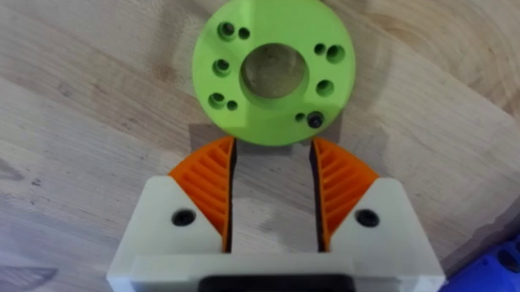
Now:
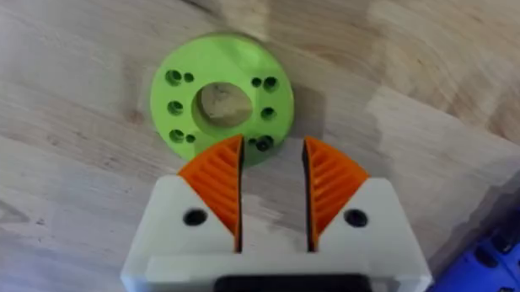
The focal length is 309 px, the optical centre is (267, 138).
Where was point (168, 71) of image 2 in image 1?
[220, 23]
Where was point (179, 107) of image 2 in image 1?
[224, 68]
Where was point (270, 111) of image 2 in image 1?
[325, 85]
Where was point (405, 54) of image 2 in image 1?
[477, 39]
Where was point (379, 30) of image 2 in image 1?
[457, 9]
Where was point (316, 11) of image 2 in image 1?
out of view
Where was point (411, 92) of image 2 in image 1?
[473, 83]
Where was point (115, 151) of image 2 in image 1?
[137, 110]
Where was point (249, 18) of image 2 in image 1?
out of view
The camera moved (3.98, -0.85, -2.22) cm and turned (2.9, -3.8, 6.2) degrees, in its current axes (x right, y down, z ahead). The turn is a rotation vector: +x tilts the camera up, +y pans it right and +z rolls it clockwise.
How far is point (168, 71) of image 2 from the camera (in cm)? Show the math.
Match in image 1: (220, 23)
Lens distortion: small
Corrected for the turn = (220, 23) rotated by (-2.9, 3.8, -6.2) degrees = (230, 46)
Shift in x = 230 - 168 = 62 px
Pixels from centre = 230 - 267 = -37 px
Depth = (focal length * move right - pixels from centre * move ahead) / shift = (309 * 3.98 - (-37) * (-2.22)) / 62 = (1229.82 - 82.14) / 62 = 1147.68 / 62 = 18.5 cm
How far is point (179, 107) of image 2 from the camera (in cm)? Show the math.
Match in image 1: (224, 68)
Lens distortion: small
Corrected for the turn = (224, 68) rotated by (-2.9, 3.8, -6.2) degrees = (239, 89)
Shift in x = 239 - 179 = 60 px
Pixels from centre = 239 - 267 = -28 px
Depth = (focal length * move right - pixels from centre * move ahead) / shift = (309 * 3.98 - (-28) * (-2.22)) / 60 = (1229.82 - 62.16) / 60 = 1167.66 / 60 = 19.5 cm
